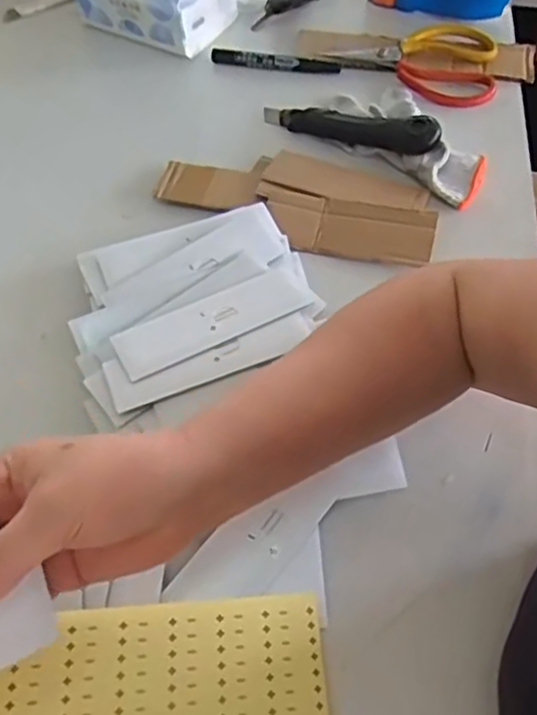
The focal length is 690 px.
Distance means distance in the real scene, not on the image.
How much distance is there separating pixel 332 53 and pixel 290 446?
486 mm

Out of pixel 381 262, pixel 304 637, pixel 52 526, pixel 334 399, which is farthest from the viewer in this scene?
pixel 381 262

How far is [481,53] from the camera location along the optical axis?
66.9cm

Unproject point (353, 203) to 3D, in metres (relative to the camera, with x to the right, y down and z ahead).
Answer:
(0.071, -0.128, 0.563)

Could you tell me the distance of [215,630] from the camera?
38.5cm

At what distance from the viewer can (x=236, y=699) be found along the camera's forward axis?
14.45 inches

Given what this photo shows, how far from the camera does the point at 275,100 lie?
0.670 m

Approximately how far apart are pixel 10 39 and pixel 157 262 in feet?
1.255

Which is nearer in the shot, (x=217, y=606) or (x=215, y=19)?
(x=217, y=606)

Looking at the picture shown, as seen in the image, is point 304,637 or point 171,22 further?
point 171,22

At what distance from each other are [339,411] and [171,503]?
0.095 m

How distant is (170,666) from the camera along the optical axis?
0.372 meters

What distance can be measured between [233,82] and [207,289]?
0.943 ft

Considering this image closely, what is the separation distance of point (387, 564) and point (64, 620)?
180 millimetres

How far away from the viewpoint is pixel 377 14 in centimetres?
74.5

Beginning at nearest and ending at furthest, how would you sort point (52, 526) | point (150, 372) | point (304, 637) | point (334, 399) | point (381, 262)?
point (52, 526) → point (334, 399) → point (304, 637) → point (150, 372) → point (381, 262)

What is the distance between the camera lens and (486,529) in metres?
0.420

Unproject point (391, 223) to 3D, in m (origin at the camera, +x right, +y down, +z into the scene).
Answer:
(0.100, -0.109, 0.548)

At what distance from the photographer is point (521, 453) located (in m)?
0.443

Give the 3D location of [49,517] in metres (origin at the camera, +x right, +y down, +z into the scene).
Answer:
(-0.086, 0.063, 0.291)

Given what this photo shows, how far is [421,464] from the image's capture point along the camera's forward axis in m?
0.446

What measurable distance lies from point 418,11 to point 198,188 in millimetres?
359

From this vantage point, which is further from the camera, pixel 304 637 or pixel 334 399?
pixel 304 637
